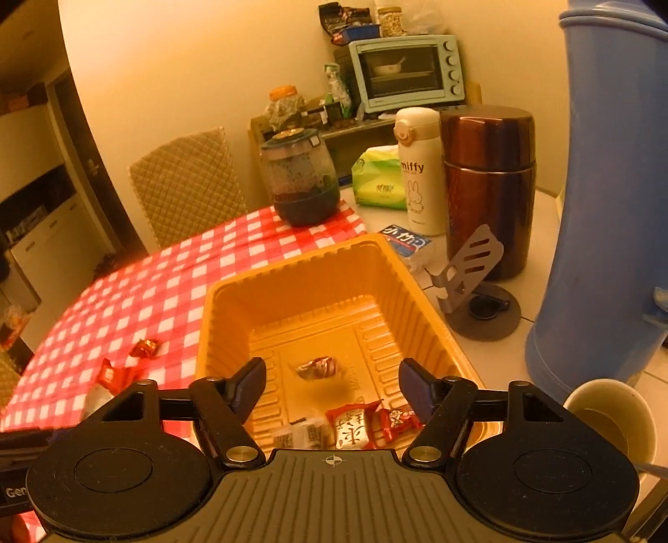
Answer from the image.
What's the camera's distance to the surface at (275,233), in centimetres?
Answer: Roughly 55.7cm from the viewpoint.
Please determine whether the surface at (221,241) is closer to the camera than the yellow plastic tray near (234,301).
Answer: No.
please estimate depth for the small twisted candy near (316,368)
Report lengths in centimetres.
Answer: Approximately 27.8cm.
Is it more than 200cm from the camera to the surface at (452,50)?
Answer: No.
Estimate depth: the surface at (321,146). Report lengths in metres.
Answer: Around 0.486m.
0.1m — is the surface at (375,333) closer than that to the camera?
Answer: No.
